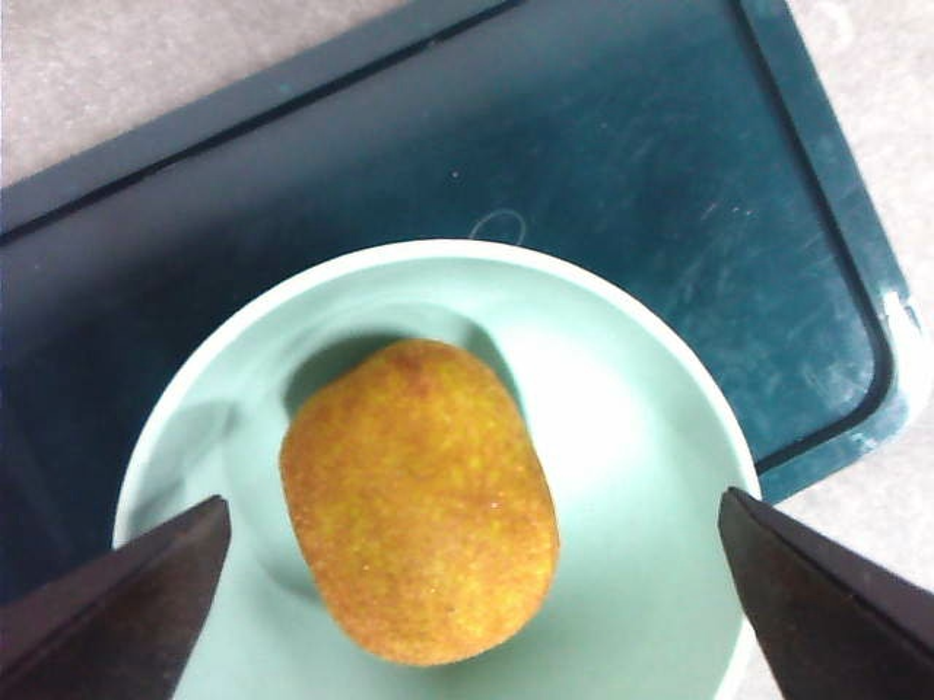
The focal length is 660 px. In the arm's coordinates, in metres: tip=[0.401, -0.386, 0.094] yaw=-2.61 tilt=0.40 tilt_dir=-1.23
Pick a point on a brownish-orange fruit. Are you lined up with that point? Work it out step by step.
Brownish-orange fruit: at (419, 499)
Where the gripper would land: (476, 493)
Gap right in the image ≈ -0.012 m
Gap up in the image ≈ 0.000 m
Image right, in the arm's axes = (cos(yaw), sin(yaw)) = (cos(-2.61), sin(-2.61)) = (-0.862, -0.507)
Image up, in the arm's axes = (-sin(yaw), cos(yaw)) = (0.507, -0.862)
Move = gap right × image right + gap up × image up = -0.012 × (-0.862, -0.507) + 0.000 × (0.507, -0.862) = (0.010, 0.006) m
New position = tip + move = (0.401, -0.386) + (0.010, 0.006) = (0.411, -0.380) m
Distance to move = √(0.010² + 0.006²) = 0.012 m
Lined up (within 0.02 m)? 0.012 < 0.02, so yes
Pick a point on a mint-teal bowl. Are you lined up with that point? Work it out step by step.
Mint-teal bowl: at (628, 423)
Where the gripper would land: (476, 493)
Gap right in the image ≈ 0.040 m
Gap up in the image ≈ 0.013 m
Image right, in the arm's axes = (cos(yaw), sin(yaw)) = (cos(-2.61), sin(-2.61)) = (-0.862, -0.507)
Image up, in the arm's axes = (-sin(yaw), cos(yaw)) = (0.507, -0.862)
Move = gap right × image right + gap up × image up = 0.040 × (-0.862, -0.507) + 0.013 × (0.507, -0.862) = (-0.028, -0.031) m
New position = tip + move = (0.401, -0.386) + (-0.028, -0.031) = (0.373, -0.417) m
Distance to move = √((-0.028)² + (-0.031)²) = 0.042 m
Lined up (within 0.02 m)? 0.042 ≥ 0.02, so no
